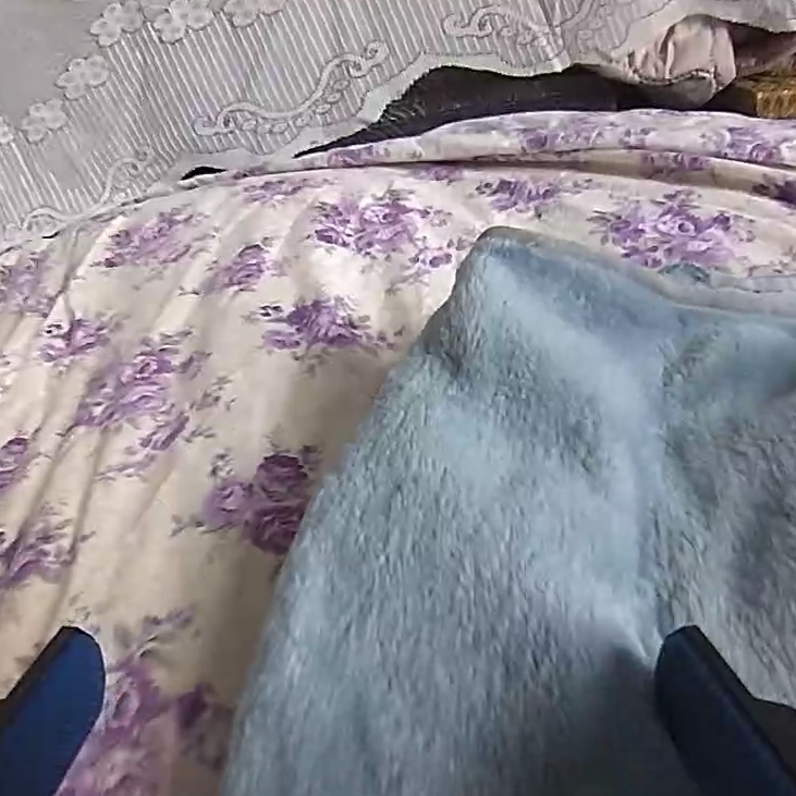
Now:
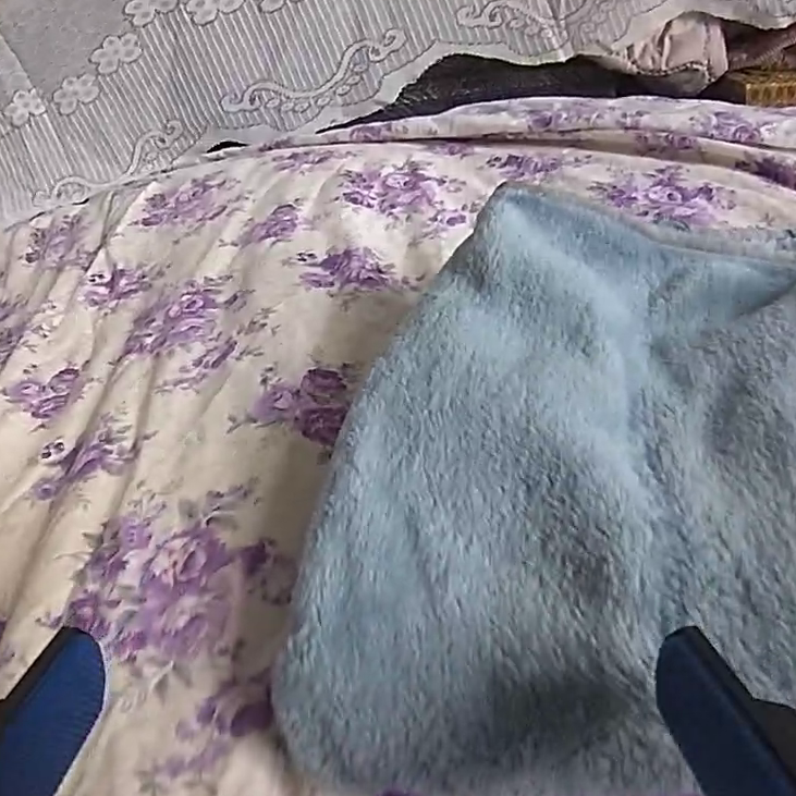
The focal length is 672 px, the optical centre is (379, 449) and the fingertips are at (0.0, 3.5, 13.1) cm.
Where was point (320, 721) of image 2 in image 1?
out of view
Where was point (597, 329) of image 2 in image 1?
[600, 426]
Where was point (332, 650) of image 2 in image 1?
out of view
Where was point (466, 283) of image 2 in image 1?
[440, 368]
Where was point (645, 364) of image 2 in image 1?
[656, 461]
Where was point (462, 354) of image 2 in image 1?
[430, 469]
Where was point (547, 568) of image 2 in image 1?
[523, 776]
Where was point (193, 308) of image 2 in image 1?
[146, 373]
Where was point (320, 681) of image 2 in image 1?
out of view
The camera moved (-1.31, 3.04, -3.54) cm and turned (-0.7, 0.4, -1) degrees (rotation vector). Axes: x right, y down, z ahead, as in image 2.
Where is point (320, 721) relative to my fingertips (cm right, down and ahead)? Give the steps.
Same point in image 1: out of view, so can't triangulate
Estimated depth ≈ 13.6 cm
Right of the camera ≈ -1.3 cm
Down from the camera ≈ 5.9 cm
Offset = (right, down, depth) − fingertips = (-1.3, 5.9, 13.6) − (0.0, 3.5, 13.1) = (-1.3, 2.4, 0.5) cm
Would the fingertips close on that exact spot? no
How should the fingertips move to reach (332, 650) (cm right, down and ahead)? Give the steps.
Same point in image 1: out of view, so can't triangulate
Estimated depth ≈ 14.3 cm
Right of the camera = (x − centre x) × depth ÷ focal length = (332 − 379) × 14.3 ÷ 672 = -1.0 cm
Down from the camera = (y − centre y) × depth ÷ focal length = (650 − 449) × 14.3 ÷ 672 = 4.3 cm
Offset = (right, down, depth) − fingertips = (-1.0, 4.3, 14.3) − (0.0, 3.5, 13.1) = (-1.0, 0.8, 1.2) cm
Would the fingertips close on that exact spot? maybe
